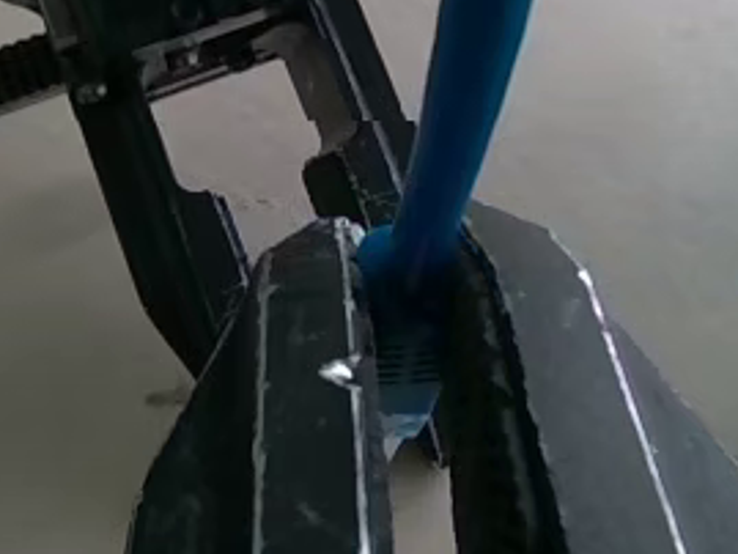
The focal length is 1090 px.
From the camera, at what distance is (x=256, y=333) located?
0.075 m

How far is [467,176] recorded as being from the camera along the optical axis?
7.8cm

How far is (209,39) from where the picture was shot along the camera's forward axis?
16.0cm

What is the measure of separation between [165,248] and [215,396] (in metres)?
0.092

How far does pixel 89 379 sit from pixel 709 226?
0.114m

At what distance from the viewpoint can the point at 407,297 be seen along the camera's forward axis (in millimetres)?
86

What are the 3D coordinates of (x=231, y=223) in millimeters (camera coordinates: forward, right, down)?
(169, -22, -8)

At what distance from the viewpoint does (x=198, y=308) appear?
0.164 meters

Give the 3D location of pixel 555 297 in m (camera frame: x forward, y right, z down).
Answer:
(0.078, 0.013, 0.001)

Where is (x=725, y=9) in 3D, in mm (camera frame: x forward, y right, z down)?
(235, 78, -58)

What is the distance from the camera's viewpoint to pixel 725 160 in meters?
0.212

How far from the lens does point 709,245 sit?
201 mm

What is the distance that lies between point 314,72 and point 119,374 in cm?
6.1

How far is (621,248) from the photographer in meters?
0.200

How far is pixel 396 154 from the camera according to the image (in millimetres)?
172
